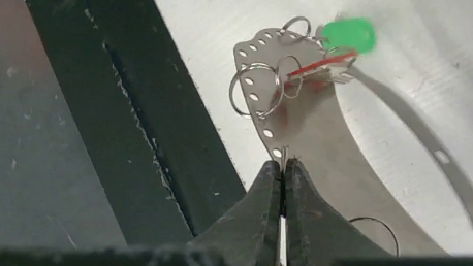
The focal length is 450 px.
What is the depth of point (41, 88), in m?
0.414
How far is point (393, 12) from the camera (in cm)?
28.7
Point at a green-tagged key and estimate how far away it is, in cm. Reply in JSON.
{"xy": [349, 33], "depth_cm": 29.5}
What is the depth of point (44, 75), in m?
0.411
